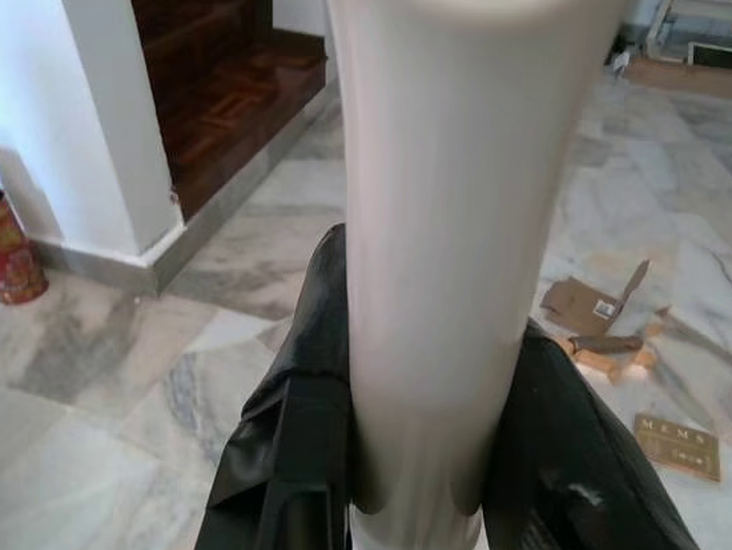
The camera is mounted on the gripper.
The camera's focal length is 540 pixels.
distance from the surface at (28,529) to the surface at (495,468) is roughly 983 mm
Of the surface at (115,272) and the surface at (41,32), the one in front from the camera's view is the surface at (41,32).
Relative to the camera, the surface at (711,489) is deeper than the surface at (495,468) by 807 mm.
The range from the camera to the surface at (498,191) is 74 mm.
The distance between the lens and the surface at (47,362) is 1024 mm.
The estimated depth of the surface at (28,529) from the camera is 811 mm.
